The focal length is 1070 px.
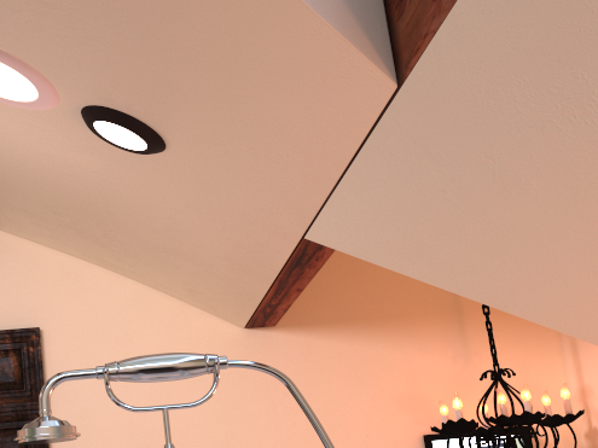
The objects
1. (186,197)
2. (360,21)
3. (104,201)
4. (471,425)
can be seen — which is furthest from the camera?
(471,425)

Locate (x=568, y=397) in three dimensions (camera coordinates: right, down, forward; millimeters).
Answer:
(994, 647, 4024)

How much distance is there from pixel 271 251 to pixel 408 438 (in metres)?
1.51

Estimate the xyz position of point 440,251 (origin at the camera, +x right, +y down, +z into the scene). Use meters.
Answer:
(0.31, 0.06, 2.37)

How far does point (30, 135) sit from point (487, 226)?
5.04ft

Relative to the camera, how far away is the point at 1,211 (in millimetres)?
4098

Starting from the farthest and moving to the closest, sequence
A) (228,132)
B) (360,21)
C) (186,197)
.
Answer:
(186,197)
(228,132)
(360,21)

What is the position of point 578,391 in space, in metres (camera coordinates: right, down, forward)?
(1.15, 0.70, 4.51)

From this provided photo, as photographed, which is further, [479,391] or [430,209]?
[479,391]

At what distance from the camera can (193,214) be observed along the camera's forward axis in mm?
3234

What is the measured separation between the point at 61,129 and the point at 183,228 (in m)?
0.61

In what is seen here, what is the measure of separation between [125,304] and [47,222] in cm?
55

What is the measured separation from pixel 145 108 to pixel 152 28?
43 cm

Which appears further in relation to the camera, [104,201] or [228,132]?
[104,201]

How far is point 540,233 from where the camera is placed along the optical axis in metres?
1.98

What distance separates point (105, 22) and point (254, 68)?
337 millimetres

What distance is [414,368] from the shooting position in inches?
177

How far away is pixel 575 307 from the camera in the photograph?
2087 millimetres

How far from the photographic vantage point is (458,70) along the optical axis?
1.81m

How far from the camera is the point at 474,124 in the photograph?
189cm

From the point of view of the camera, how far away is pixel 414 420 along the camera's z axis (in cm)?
444

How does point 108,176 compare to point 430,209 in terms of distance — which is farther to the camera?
point 108,176

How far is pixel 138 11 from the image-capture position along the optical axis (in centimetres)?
213
